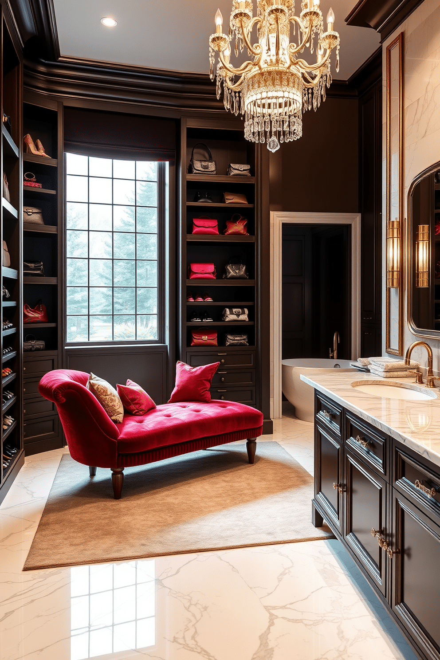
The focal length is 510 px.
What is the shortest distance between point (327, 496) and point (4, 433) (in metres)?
2.24

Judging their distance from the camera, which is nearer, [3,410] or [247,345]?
[3,410]

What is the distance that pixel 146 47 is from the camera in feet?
14.4

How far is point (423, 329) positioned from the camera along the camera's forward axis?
298 cm

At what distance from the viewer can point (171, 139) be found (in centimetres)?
509

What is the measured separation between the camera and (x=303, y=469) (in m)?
4.00

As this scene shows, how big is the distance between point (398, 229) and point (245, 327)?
2432mm

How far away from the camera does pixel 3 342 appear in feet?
12.5

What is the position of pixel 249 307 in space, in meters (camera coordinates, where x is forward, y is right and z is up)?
(5.35, 0.30, 0.24)

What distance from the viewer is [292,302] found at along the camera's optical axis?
275 inches

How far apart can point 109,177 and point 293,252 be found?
2786mm

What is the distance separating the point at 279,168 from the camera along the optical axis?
5371 mm

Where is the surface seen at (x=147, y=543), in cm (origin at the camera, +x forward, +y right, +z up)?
(276, -39, -115)

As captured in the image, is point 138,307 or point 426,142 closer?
point 426,142

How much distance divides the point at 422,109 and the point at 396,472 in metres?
2.21

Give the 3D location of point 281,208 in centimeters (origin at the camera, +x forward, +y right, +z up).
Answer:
(541, 66, 129)

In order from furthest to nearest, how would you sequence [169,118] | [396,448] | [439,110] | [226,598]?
[169,118] > [439,110] > [226,598] > [396,448]

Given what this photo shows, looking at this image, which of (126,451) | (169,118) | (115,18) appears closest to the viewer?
(126,451)

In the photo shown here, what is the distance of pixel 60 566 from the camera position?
2.53 metres

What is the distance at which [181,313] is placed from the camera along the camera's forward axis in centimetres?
503

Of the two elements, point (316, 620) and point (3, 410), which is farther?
point (3, 410)

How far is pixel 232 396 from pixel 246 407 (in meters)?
0.98

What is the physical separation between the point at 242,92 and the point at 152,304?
2761mm
